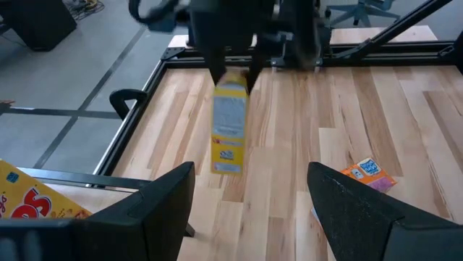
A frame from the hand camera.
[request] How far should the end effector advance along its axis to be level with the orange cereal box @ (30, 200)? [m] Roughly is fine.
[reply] Approximately 0.06 m.
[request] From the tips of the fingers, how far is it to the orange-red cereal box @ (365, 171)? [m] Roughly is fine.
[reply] Approximately 0.23 m.
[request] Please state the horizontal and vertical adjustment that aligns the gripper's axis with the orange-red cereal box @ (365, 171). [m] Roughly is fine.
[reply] 0.15 m right; 0.08 m down.
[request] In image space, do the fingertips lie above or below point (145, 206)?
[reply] Above.
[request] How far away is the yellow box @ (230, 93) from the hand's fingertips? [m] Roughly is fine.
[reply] Approximately 0.15 m.
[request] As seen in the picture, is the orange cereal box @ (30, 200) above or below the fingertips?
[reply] Below.
